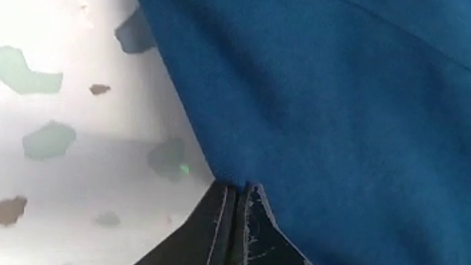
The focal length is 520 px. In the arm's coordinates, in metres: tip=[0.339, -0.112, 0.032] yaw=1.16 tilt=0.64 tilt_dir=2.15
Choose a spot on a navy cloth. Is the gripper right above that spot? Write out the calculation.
Navy cloth: at (399, 46)
Going straight down, the gripper lands at: (224, 173)
Offset right in the image ≈ 0.054 m
Offset up in the image ≈ 0.037 m
Image right, in the arm's axes = (cos(yaw), sin(yaw)) = (cos(1.16), sin(1.16)) = (0.399, 0.917)
Image up, in the arm's axes = (-sin(yaw), cos(yaw)) = (-0.917, 0.399)
Move = offset right · image right + offset up · image up = 0.054 · (0.399, 0.917) + 0.037 · (-0.917, 0.399) = (-0.012, 0.064) m
Goal = tip + move = (0.339, -0.112) + (-0.012, 0.064) = (0.327, -0.048) m
Length of the move = √((-0.012)² + 0.064²) = 0.065 m
Lined up (within 0.02 m)? 0.065 ≥ 0.02, so no
